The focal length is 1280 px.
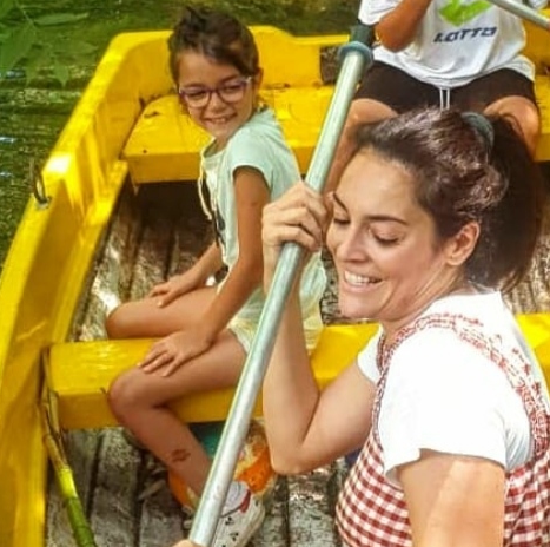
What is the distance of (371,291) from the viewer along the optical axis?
87.5 inches

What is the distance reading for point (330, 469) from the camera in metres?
3.92

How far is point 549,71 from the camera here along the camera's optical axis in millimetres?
5361

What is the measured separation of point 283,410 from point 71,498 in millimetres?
929

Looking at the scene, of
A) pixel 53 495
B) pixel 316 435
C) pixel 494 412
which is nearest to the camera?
pixel 494 412

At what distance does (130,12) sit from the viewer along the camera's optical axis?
8.66 metres

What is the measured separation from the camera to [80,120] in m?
4.66

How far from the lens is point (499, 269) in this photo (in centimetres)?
236

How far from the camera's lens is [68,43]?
9.62 ft

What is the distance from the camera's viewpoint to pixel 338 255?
227 cm

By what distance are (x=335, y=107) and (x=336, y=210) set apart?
1.84 ft

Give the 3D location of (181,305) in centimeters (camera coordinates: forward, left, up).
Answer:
(379, 27, -10)

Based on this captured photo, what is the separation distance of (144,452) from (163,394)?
50cm

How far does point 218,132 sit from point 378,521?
176cm

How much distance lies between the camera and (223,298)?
346 cm

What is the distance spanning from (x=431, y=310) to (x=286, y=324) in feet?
1.55

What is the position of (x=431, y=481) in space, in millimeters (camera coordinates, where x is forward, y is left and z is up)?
(1892, -234, -310)

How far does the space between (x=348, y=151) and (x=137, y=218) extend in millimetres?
2383

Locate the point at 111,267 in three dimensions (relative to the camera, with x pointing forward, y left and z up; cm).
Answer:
(456, 58, 2)

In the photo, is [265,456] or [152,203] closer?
[265,456]

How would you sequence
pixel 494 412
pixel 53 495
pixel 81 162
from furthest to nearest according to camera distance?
1. pixel 81 162
2. pixel 53 495
3. pixel 494 412

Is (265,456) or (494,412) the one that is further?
(265,456)

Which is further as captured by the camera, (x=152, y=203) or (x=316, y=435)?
(x=152, y=203)
